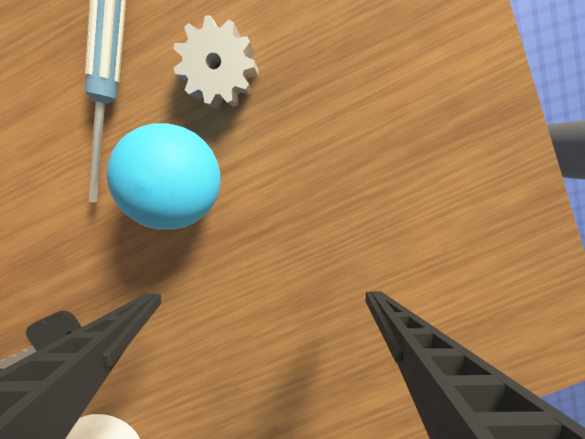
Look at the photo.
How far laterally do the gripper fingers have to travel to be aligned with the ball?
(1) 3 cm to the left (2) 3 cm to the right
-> (1) 3 cm to the left
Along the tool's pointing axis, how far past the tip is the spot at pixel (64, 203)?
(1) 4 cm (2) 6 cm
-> (1) 4 cm
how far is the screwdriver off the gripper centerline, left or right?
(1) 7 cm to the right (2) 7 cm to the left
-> (2) 7 cm to the left
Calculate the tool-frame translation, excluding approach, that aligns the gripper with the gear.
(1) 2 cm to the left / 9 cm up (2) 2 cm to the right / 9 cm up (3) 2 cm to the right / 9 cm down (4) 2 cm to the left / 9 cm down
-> (1) 2 cm to the left / 9 cm up
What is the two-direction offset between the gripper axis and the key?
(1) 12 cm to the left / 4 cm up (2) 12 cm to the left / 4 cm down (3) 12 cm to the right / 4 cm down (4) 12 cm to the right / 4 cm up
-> (2) 12 cm to the left / 4 cm down
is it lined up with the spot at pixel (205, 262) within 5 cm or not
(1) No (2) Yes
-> (2) Yes
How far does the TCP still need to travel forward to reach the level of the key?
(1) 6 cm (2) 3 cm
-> (2) 3 cm
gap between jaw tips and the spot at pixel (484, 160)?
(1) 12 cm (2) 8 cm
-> (1) 12 cm
